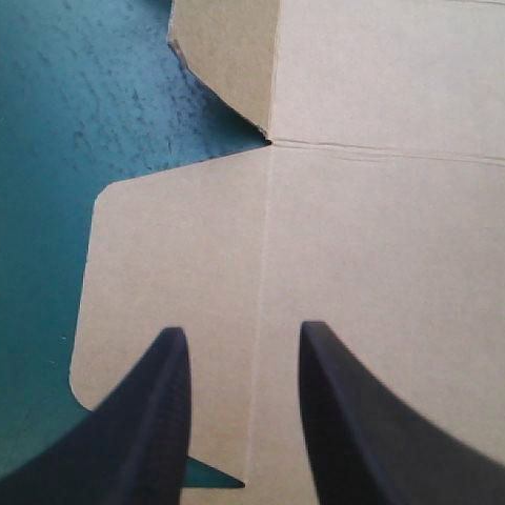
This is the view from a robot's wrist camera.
Input: Along the approach axis only, how far from the fingertips to the box at (411,264)? Use a full sentence.
Output: Ignoring sideways offset, the box at (411,264) is ahead of the fingertips along the gripper's axis by 161 mm.
Input: Would you say the box at (411,264) is left or right of the gripper? Use a full sentence.
Output: Relative to the end effector, the box at (411,264) falls on the right.
